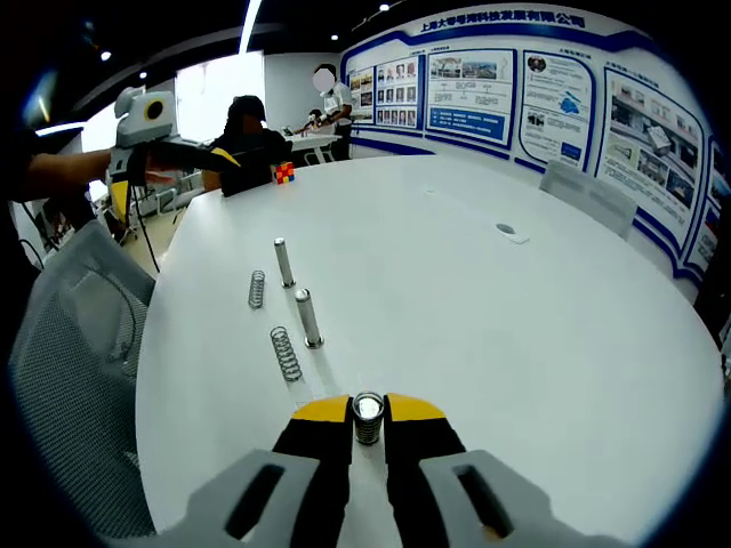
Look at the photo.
The coiled spring located at (369, 417) has a depth from the camera of 10.1 centimeters.
The spot at (537, 137) sits 138.7 centimeters from the camera.
Going straight from the spot at (190, 389) to the spot at (268, 420) covers 8.5 centimeters.
Seen from the camera, the spot at (419, 139) lies at a depth of 264.3 centimeters.
Looking through the camera, the spot at (268, 420) is about 14.6 centimeters away.
Comparing the spot at (190, 389) with the spot at (358, 143), the object at greater depth is the spot at (358, 143).
Along the camera's viewing axis, the spot at (519, 137) is 154.3 centimeters out.
The spot at (412, 272) appears at a camera distance of 28.7 centimeters.
